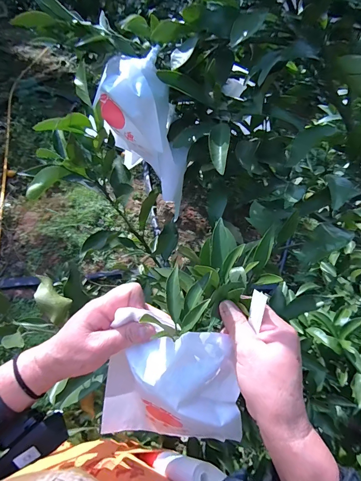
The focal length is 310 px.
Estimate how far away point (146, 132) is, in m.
0.401
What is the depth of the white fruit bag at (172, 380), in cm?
33.2
